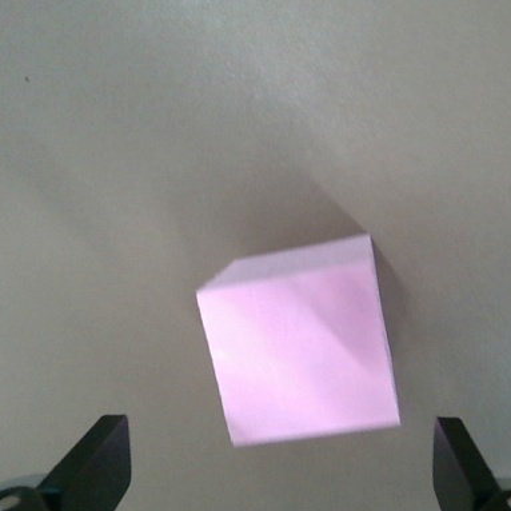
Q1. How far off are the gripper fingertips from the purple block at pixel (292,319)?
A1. 1.7 in away.

